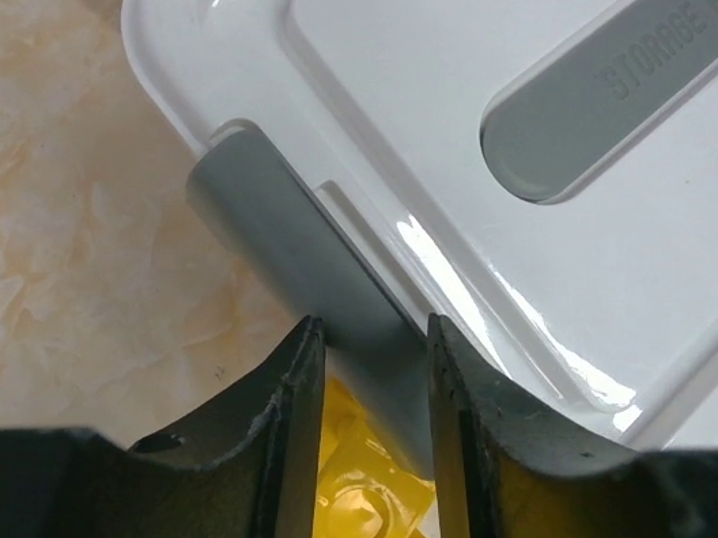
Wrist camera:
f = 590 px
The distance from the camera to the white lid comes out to 6 inches.
